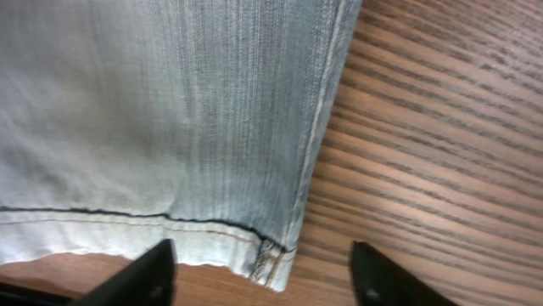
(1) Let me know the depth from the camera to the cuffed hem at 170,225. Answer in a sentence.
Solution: From where the picture was taken, the cuffed hem at 170,225 is about 143 mm away.
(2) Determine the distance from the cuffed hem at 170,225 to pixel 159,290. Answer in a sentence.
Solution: distance from the cuffed hem at 170,225 to pixel 159,290 is roughly 66 mm
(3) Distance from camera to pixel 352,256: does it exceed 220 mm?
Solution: No.
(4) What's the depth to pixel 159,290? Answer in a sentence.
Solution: The picture puts pixel 159,290 at a depth of 80 mm.
